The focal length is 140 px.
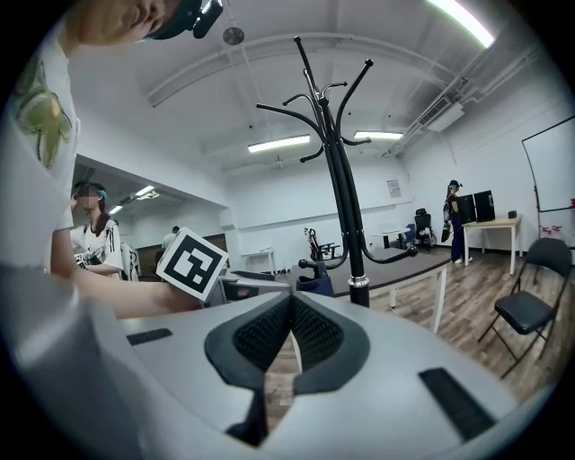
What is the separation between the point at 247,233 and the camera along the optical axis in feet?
12.011

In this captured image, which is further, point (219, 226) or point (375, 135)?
point (219, 226)

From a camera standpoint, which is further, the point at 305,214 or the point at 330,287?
the point at 305,214

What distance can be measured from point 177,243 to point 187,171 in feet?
9.502

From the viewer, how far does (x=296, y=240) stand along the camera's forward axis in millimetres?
3550

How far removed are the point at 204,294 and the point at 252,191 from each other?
147.31 inches

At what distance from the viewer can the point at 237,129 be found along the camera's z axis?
7.703 feet

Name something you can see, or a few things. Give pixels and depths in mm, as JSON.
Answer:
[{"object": "stand", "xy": [346, 201], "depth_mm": 304}]

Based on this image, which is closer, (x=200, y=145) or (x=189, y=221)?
(x=200, y=145)

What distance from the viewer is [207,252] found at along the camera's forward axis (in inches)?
5.60

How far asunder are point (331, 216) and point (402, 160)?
3074mm

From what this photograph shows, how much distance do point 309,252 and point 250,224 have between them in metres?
1.761

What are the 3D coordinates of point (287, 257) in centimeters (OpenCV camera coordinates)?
(-4.4, 81.4, 356.0)

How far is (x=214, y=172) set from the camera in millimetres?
2968

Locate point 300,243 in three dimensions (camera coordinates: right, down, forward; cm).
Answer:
(28.8, 44.9, 354.2)

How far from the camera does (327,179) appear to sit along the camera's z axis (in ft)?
11.507

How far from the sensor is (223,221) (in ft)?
11.281

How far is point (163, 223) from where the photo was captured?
3553 millimetres
